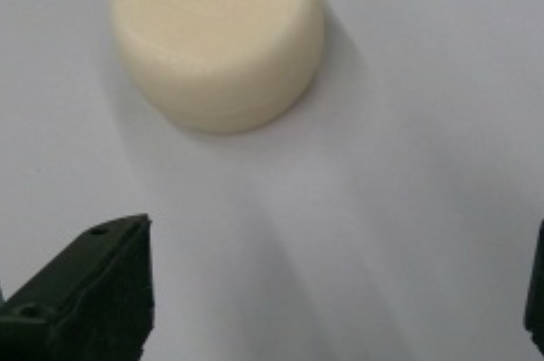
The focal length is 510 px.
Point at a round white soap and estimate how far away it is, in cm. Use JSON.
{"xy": [216, 1], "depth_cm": 14.9}
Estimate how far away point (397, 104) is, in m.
0.17
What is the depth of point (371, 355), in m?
0.14
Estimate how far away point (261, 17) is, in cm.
14.5
